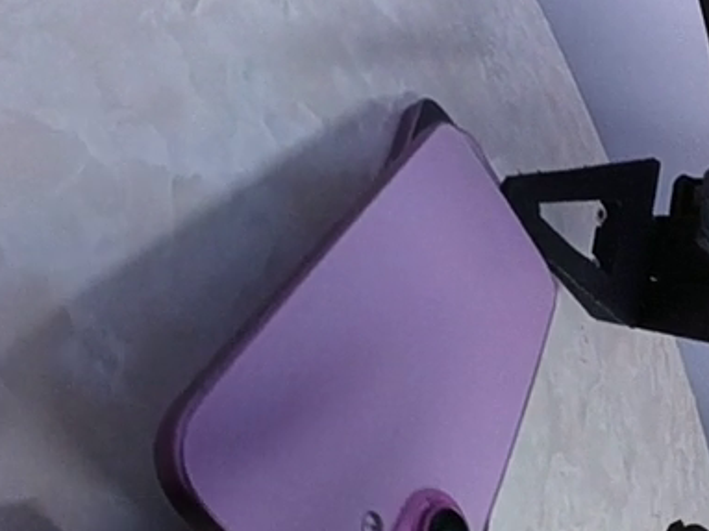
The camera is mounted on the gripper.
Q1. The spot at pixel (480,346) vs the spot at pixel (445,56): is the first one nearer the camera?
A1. Yes

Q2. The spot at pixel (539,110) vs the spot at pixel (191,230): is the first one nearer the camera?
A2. No

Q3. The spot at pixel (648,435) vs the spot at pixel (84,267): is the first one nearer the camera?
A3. No

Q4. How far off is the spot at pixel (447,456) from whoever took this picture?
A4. Along the camera's viewing axis, the spot at pixel (447,456) is 14.0 cm out.

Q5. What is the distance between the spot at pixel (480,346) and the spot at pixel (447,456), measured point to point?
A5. The actual distance between the spot at pixel (480,346) and the spot at pixel (447,456) is close to 3.5 cm.

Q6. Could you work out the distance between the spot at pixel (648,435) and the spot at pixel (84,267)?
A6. The spot at pixel (84,267) lies at a distance from the spot at pixel (648,435) of about 32.0 cm.

